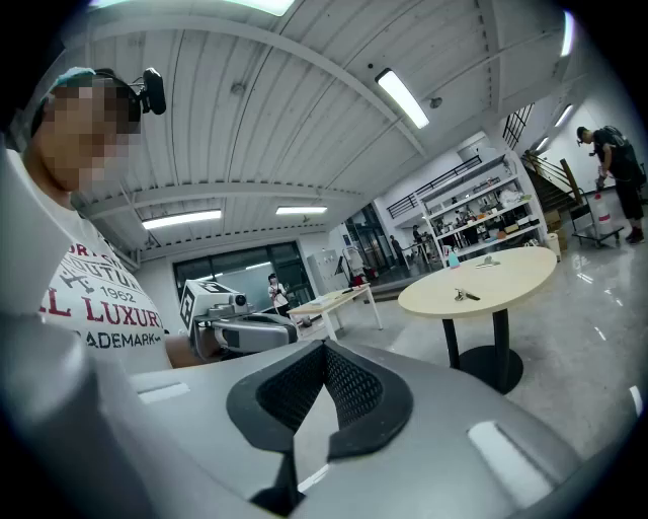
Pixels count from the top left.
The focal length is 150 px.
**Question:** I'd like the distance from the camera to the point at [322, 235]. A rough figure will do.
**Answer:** 5.0 m

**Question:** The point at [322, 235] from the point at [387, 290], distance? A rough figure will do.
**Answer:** 2.6 m

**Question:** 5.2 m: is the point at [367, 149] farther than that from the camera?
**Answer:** No

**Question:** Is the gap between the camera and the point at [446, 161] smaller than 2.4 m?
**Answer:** No

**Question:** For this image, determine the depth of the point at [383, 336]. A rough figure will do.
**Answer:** 2.0 m

